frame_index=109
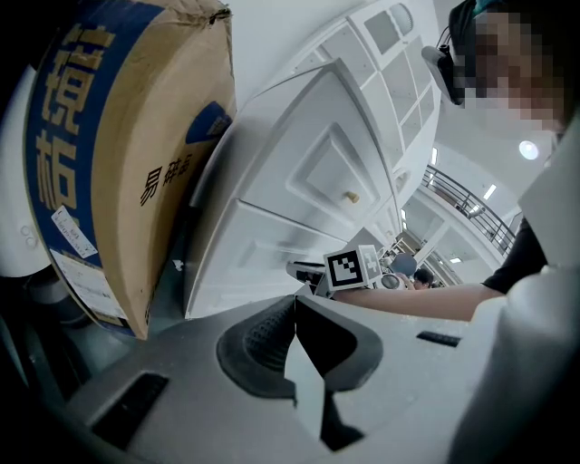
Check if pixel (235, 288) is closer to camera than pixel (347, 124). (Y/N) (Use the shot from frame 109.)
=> N
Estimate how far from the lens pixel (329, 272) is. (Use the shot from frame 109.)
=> 23.7 cm
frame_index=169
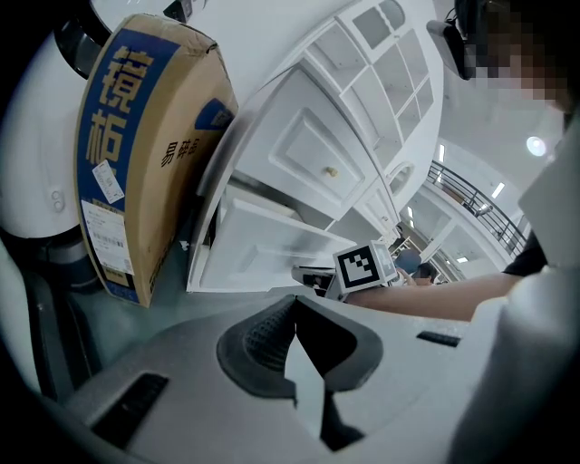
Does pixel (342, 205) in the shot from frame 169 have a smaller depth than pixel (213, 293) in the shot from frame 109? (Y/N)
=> N
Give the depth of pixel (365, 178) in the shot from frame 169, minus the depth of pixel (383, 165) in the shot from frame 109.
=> 11.9 cm
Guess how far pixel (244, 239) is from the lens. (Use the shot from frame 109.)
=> 23.1 cm
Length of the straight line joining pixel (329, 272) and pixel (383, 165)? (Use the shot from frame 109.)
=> 27.8 cm
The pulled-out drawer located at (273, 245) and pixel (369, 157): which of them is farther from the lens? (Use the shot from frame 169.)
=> pixel (369, 157)
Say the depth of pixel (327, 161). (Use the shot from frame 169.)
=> 30.2 cm
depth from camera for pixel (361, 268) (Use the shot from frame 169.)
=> 19.4 cm
